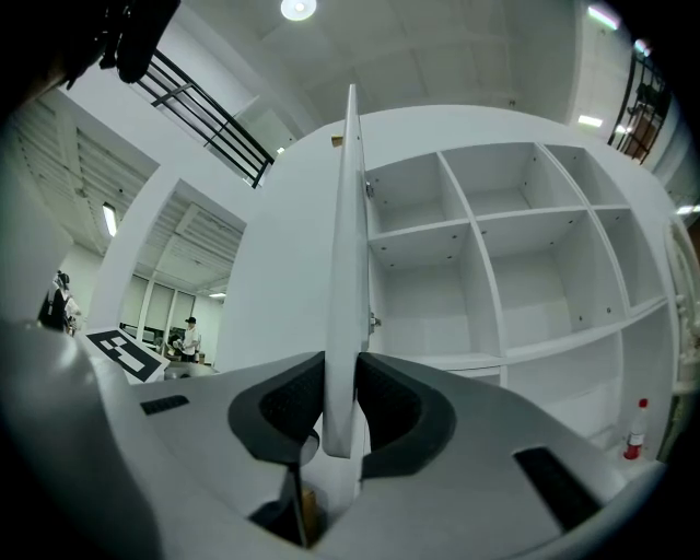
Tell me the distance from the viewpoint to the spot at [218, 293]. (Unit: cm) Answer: 428.9cm.
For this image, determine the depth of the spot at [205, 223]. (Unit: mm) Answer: Around 1714mm.
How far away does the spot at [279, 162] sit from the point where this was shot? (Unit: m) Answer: Close to 1.835m.
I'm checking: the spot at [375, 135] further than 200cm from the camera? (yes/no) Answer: No
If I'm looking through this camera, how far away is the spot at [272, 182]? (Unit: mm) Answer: Its depth is about 1600mm.
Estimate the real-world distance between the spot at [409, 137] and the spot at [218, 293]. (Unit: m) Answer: Somewhere around 5.786m.
